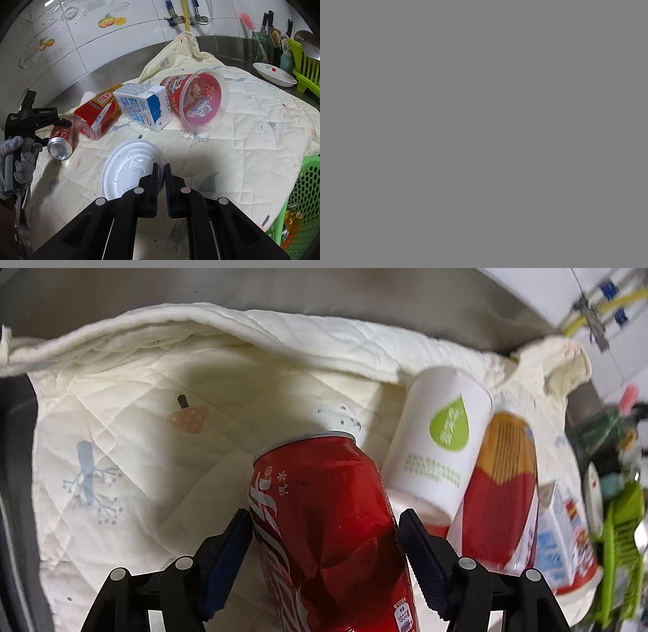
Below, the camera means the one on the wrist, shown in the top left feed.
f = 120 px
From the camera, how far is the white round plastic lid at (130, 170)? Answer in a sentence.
The camera sees the white round plastic lid at (130, 170) at a depth of 14.4 cm.
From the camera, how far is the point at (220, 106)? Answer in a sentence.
The camera sees the point at (220, 106) at a depth of 18.0 cm.
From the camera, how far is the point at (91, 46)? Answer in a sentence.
The camera sees the point at (91, 46) at a depth of 28.2 cm.
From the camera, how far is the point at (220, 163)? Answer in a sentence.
The camera sees the point at (220, 163) at a depth of 13.6 cm.
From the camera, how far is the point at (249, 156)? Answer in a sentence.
The camera sees the point at (249, 156) at a depth of 12.8 cm.
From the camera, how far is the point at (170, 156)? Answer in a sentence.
The camera sees the point at (170, 156) at a depth of 16.4 cm.
